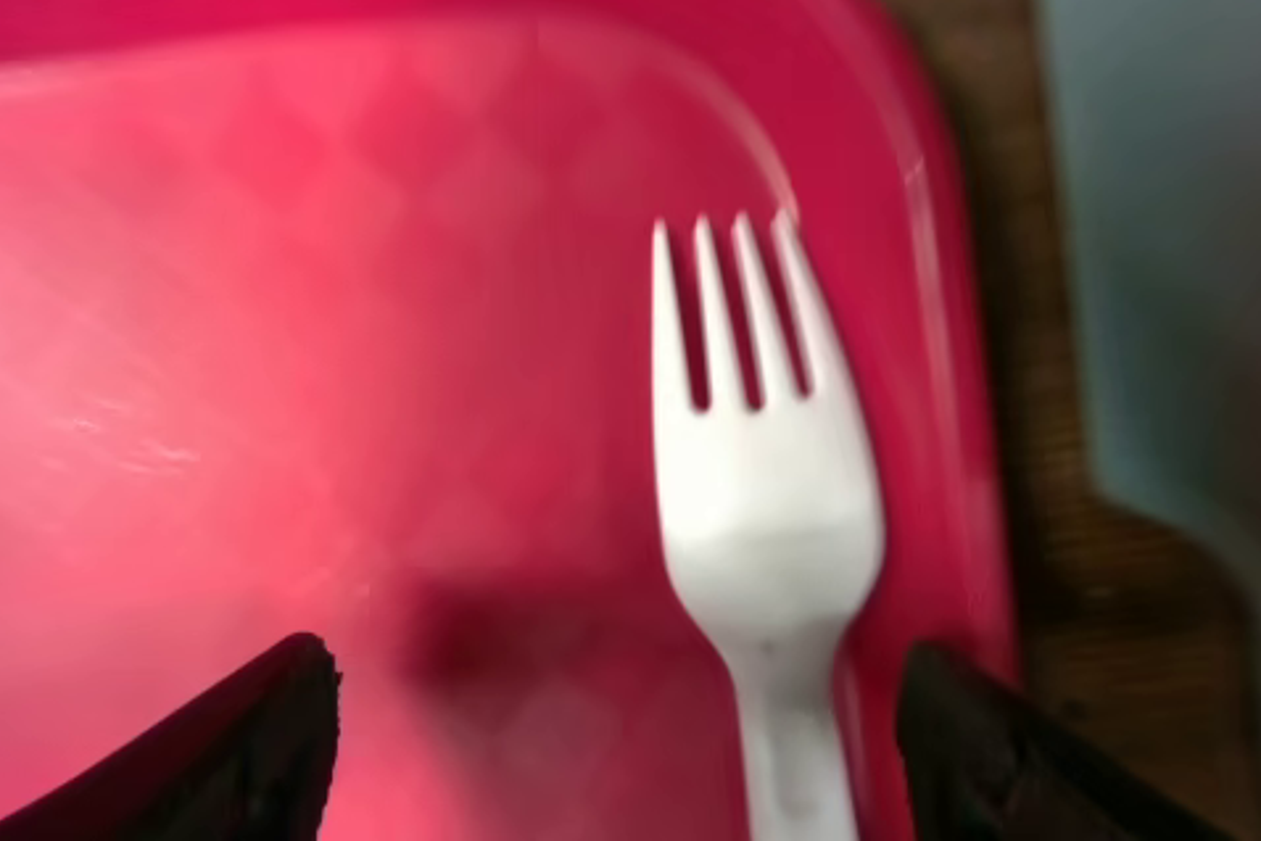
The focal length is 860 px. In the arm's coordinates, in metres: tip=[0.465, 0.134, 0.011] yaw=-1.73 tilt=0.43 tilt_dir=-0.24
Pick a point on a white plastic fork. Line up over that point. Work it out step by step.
White plastic fork: at (761, 525)
Where the gripper would land: (609, 636)
Gap right in the picture ≈ 0.018 m
Gap up in the picture ≈ 0.015 m
Picture right, in the arm's axes = (cos(yaw), sin(yaw)) = (cos(-1.73), sin(-1.73)) = (-0.159, -0.987)
Picture up, in the arm's axes = (-sin(yaw), cos(yaw)) = (0.987, -0.159)
Move = gap right · picture right + gap up · picture up = 0.018 · (-0.159, -0.987) + 0.015 · (0.987, -0.159) = (0.012, -0.020) m
Target = tip + move = (0.465, 0.134) + (0.012, -0.020) = (0.477, 0.114) m
Length of the move = √(0.012² + (-0.020)²) = 0.023 m
Lined up before moving (within 0.02 m)? 0.023 ≥ 0.02, so no
